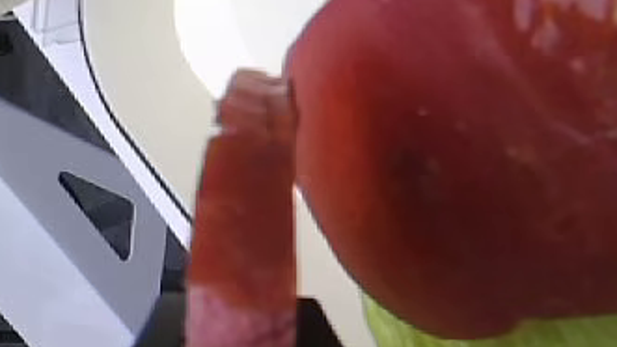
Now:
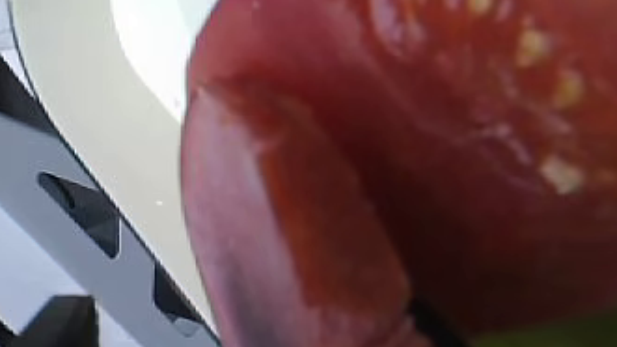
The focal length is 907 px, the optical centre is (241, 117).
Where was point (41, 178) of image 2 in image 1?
[63, 177]
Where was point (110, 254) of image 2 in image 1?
[122, 256]
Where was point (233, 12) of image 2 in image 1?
[356, 3]
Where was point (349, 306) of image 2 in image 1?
moved
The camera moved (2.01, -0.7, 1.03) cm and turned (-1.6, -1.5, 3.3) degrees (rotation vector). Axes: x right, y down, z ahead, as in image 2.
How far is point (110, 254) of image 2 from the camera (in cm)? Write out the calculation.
Match in image 1: (122, 256)
Lens distortion: small
Corrected for the turn = (122, 256) rotated by (1.6, 1.5, -3.3) degrees = (154, 236)
Disparity in x = 154 - 110 = 44 px
Pixels from centre = 154 - 241 = -87 px
Depth = (focal length * move right - pixels from centre * move ahead) / disparity = (907 * 2.01 - (-87) * 1.03) / 44 = (1823.07 - (-89.61)) / 44 = 1912.68 / 44 = 43.5 cm
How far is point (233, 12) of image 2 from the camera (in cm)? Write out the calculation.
Match in image 1: (356, 3)
Lens distortion: small
Corrected for the turn = (356, 3) rotated by (1.6, 1.5, -3.3) degrees = (373, -30)
Disparity in x = 373 - 233 = 140 px
Pixels from centre = 373 - 241 = 132 px
Depth = (focal length * move right - pixels from centre * move ahead) / disparity = (907 * 2.01 - 132 * 1.03) / 140 = (1823.07 - 135.96) / 140 = 1687.11 / 140 = 12.1 cm
